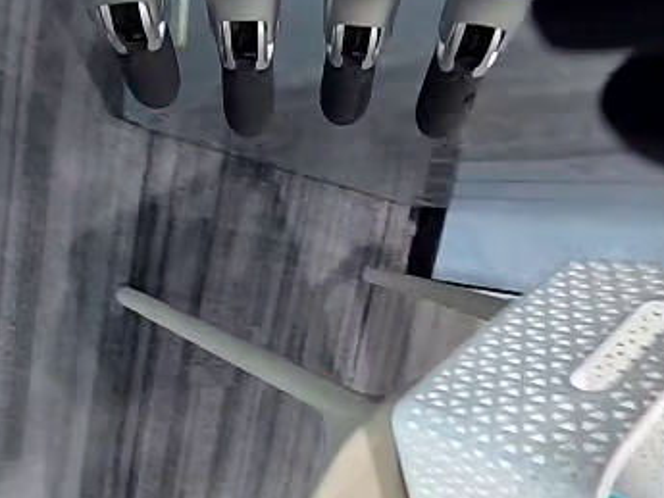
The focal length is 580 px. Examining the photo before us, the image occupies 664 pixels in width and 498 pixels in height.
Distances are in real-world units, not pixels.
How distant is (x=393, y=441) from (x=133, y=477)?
485 millimetres

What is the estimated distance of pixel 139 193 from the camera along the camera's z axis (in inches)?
27.05

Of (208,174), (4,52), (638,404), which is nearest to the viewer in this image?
(638,404)

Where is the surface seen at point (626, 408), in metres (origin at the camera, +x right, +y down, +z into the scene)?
(0.149, 0.081, 0.297)

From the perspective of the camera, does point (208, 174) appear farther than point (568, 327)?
Yes

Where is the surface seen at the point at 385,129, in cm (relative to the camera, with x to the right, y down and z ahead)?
(5.0, -10.9, 57.8)

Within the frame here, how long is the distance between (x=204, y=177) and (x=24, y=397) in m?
0.34

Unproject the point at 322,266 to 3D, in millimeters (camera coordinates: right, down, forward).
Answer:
(-13, 27, 892)

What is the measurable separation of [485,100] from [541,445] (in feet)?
0.93

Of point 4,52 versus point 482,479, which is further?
point 4,52

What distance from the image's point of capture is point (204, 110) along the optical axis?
57.8 centimetres

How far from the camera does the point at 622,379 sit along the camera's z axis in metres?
0.32

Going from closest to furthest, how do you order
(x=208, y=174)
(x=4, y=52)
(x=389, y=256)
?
(x=4, y=52) → (x=208, y=174) → (x=389, y=256)

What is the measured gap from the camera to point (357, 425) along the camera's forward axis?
0.35 meters

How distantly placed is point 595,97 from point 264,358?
0.30 meters

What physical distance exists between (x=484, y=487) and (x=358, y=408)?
0.09 metres

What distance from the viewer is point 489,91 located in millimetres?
462

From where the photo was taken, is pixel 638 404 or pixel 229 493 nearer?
pixel 638 404

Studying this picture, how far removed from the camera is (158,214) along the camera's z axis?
2.309ft

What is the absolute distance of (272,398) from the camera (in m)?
0.84

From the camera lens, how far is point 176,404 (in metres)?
0.74

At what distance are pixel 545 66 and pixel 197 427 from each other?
59.4cm

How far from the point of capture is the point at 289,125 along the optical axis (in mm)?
594
